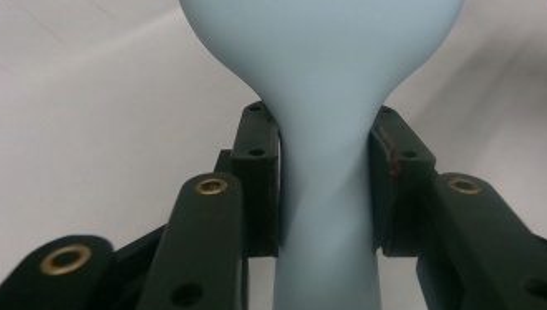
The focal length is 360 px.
The camera is separated from the hairbrush near (324, 57) by 77 millimeters.
The Euclidean distance from the spot at (385, 302) to the hairbrush near (324, 57) measures 107 millimeters.
The z-distance from the camera to the spot at (501, 141) is 190 millimeters.
